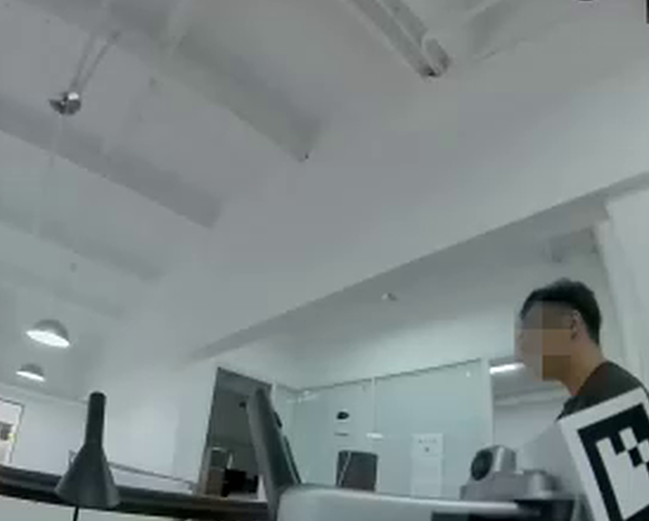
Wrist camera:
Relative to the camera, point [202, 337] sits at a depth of 10 feet.
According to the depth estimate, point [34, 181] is 10 feet from the camera.
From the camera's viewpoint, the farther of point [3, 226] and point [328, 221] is point [3, 226].
